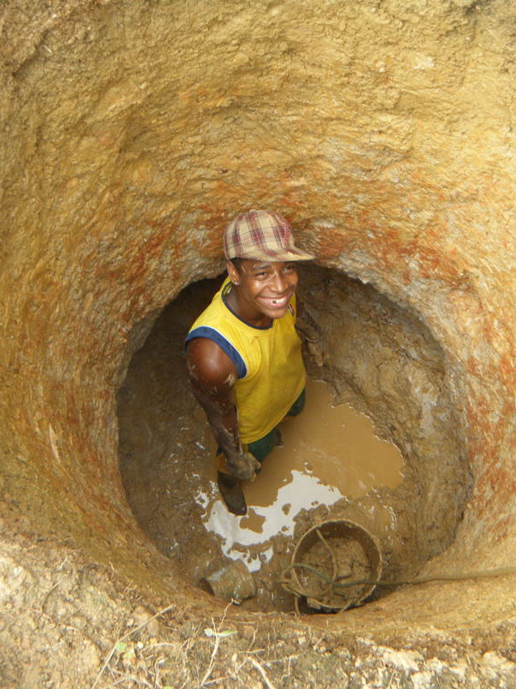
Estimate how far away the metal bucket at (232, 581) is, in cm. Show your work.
Edges: (209, 593), (247, 567)
Actual size ≈ 31.7 cm
Size in pixels = √((247 - 209)² + (593 - 567)²) = 46 px
Focal length ≈ 550 px
Depth = focal length × actual size / size in pixels = 550 × 31.7 / 46 = 379.0 cm
